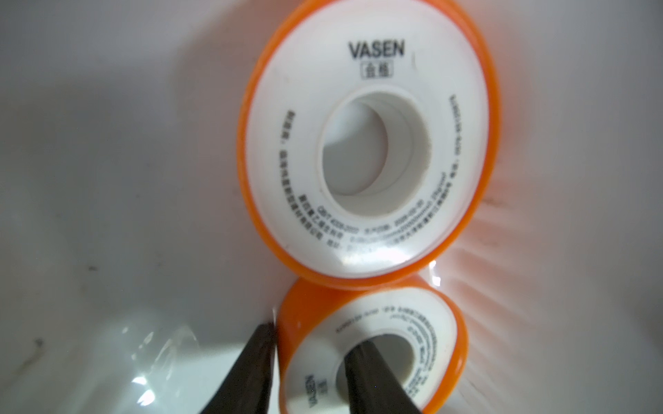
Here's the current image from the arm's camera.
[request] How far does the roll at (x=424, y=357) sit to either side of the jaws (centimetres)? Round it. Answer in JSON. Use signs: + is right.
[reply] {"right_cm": 4}
